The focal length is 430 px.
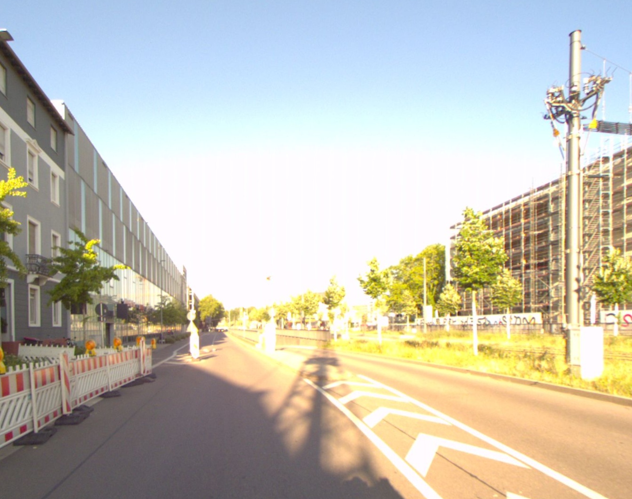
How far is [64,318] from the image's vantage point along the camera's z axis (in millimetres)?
25309

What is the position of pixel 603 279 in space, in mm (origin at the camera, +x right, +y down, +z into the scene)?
(17888, 2271, 31585)

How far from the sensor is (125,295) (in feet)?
146

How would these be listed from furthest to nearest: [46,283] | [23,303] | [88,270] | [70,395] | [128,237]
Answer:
[128,237]
[46,283]
[23,303]
[88,270]
[70,395]

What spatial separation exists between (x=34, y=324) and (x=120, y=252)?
889 inches

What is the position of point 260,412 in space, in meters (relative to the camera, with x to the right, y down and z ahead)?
(-1.08, 3.15, 7.87)

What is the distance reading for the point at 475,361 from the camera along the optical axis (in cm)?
1708

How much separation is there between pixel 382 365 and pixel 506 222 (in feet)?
246

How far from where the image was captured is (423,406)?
8631 millimetres

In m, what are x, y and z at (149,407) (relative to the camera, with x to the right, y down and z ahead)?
(-3.58, 3.33, 8.30)

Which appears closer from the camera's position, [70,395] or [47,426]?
[47,426]

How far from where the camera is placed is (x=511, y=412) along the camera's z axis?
8.11m

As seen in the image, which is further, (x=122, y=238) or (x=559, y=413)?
(x=122, y=238)

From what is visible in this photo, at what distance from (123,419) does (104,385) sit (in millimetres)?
2212

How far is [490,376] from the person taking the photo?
500 inches

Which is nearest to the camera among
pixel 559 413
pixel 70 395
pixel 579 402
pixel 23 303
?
pixel 70 395

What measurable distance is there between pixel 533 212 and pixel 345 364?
69.9 m

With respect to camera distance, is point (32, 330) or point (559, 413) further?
point (32, 330)

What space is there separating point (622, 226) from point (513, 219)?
28753 millimetres

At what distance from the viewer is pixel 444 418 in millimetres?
7489

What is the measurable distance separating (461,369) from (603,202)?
178ft

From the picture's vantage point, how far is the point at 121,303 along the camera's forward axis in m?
42.0

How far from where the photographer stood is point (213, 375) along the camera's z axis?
559 inches
